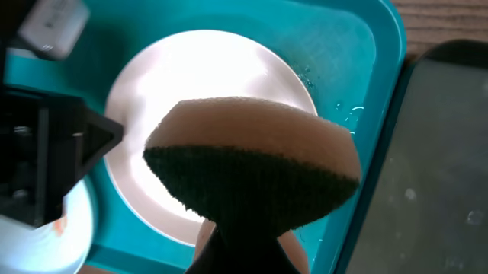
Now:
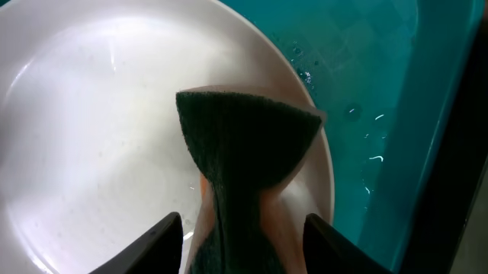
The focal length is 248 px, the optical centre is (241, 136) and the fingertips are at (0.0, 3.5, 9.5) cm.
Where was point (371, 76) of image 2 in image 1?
[350, 85]
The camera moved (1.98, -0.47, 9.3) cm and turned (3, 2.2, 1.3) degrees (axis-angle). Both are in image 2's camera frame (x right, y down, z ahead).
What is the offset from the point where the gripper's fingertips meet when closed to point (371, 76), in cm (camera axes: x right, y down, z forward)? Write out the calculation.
Same point in image 1: (350, 85)
Lens distortion: small
Corrected for the turn = (350, 85) rotated by (-3, -2.2, -1.3) degrees = (337, 97)
Shift in x = 337 - 371 = -34 px
Pixels from centre = 337 - 241 = 96 px
Depth = (focal length * move right - pixels from centre * move ahead) / shift = (248 * 1.98 - 96 * 9.3) / (-34) = (491.04 - 892.8) / (-34) = -401.76 / (-34) = 11.8 cm
Right of the camera = (x - centre x) * depth / focal length = (371 - 241) * 11.8 / 248 = 6.2 cm
Down from the camera = (y - centre y) * depth / focal length = (76 - 136) * 11.8 / 248 = -2.9 cm
From the fingertips = (right, down, depth) - fingertips = (6.2, -2.9, 11.8) - (0.0, 3.5, 9.5) = (6.2, -6.4, 2.3) cm
If I closed now, would that point be between the fingertips? no
